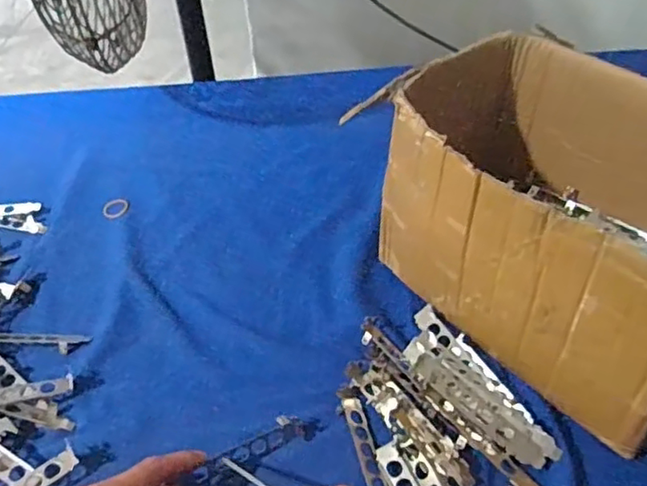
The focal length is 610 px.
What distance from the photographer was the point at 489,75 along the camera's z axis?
602 mm

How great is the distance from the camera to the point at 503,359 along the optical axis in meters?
0.538

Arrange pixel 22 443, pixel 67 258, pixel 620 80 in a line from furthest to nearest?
pixel 67 258 → pixel 620 80 → pixel 22 443

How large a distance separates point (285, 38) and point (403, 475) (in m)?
0.976

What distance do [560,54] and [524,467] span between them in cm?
37.2

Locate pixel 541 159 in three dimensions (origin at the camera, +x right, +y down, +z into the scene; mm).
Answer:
(222, -84, 639)

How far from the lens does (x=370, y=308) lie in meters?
0.594

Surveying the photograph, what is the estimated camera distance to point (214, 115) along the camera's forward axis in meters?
0.885

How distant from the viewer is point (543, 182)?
2.045 ft

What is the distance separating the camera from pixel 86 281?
0.648 metres

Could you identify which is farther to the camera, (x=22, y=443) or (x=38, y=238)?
(x=38, y=238)

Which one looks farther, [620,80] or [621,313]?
[620,80]

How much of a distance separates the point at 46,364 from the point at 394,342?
328mm

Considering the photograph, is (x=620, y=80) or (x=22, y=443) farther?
(x=620, y=80)

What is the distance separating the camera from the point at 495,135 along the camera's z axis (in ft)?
2.053

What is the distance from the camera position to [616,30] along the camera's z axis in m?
1.197

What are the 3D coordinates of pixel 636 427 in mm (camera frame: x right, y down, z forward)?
(227, 134, 450)

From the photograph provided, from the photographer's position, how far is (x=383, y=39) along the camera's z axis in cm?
120.7

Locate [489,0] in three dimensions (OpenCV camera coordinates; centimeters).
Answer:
(31.4, -46.0, 119.4)

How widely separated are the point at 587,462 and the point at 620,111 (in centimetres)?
31.2

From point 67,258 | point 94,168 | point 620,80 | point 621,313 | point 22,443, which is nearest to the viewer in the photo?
point 621,313

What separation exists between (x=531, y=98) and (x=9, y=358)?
56.5 centimetres

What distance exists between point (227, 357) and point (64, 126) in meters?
0.505
